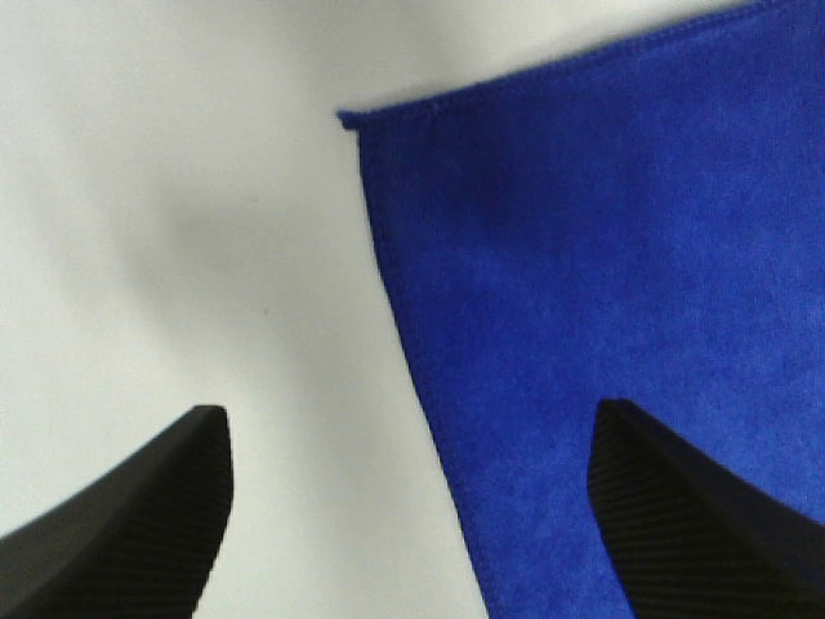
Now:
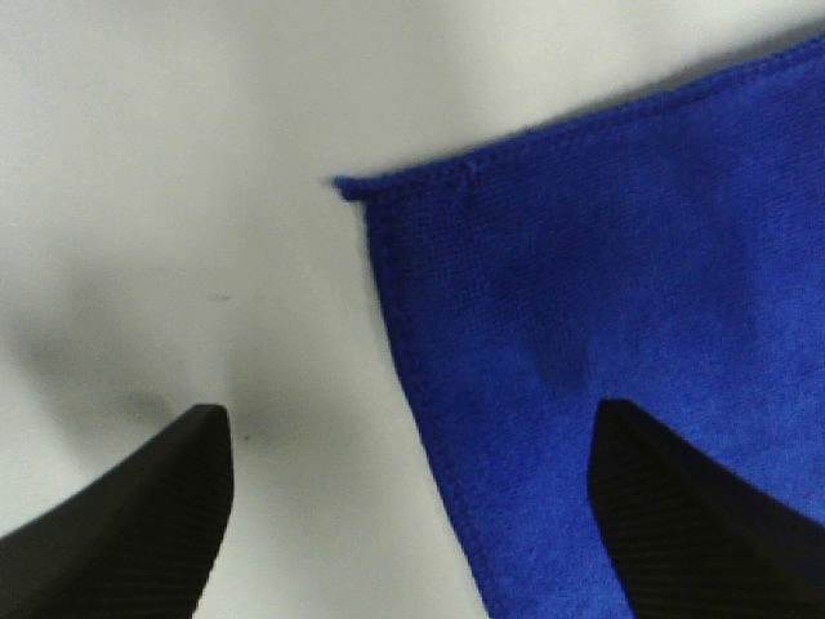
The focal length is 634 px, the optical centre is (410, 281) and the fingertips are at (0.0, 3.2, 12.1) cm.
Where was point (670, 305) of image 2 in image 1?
[583, 225]
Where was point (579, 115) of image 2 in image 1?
[514, 73]
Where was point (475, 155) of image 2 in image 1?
[437, 98]
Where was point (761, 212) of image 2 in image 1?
[650, 156]
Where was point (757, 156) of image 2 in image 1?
[645, 112]
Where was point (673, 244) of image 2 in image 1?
[585, 177]
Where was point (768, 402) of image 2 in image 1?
[661, 311]
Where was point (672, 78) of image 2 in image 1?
[582, 48]
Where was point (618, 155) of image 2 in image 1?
[542, 105]
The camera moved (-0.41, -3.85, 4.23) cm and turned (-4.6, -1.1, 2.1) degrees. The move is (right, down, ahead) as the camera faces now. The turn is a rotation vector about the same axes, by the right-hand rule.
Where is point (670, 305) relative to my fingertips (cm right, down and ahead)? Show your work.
In image 1: (583, 225)
Lens distortion: small
Corrected for the turn = (583, 225) rotated by (4.6, 1.1, -2.1) degrees = (595, 166)
Parallax in y = 166 - 305 = -139 px
Pixels from centre = 166 - 281 = -115 px
Depth = (focal length * move down - pixels from centre * move ahead) / parallax = (634 * (-3.85) - (-115) * 4.23) / (-139) = (-2440.9 - (-486.45)) / (-139) = -1954.45 / (-139) = 14.1 cm
Right of the camera = (x - centre x) * depth / focal length = (670 - 410) * 14.1 / 634 = 5.8 cm
Down from the camera = (y - centre y) * depth / focal length = (305 - 281) * 14.1 / 634 = 0.5 cm
From the fingertips = (right, down, depth) - fingertips = (5.8, 0.5, 14.1) - (0.0, 3.2, 12.1) = (5.8, -2.7, 2.0) cm
Between the fingers? no
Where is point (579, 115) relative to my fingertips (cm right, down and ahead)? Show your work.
In image 1: (514, 73)
Lens distortion: small
Corrected for the turn = (514, 73) rotated by (4.6, 1.1, -2.1) degrees = (521, 10)
Parallax in y = 10 - 115 = -105 px
Pixels from centre = 10 - 281 = -271 px
Depth = (focal length * move down - pixels from centre * move ahead) / parallax = (634 * (-3.85) - (-271) * 4.23) / (-105) = (-2440.9 - (-1146.33)) / (-105) = -1294.57 / (-105) = 12.3 cm
Right of the camera = (x - centre x) * depth / focal length = (579 - 410) * 12.3 / 634 = 3.3 cm
Down from the camera = (y - centre y) * depth / focal length = (115 - 281) * 12.3 / 634 = -3.2 cm
From the fingertips = (right, down, depth) - fingertips = (3.3, -3.2, 12.3) - (0.0, 3.2, 12.1) = (3.3, -6.4, 0.2) cm
Between the fingers? no
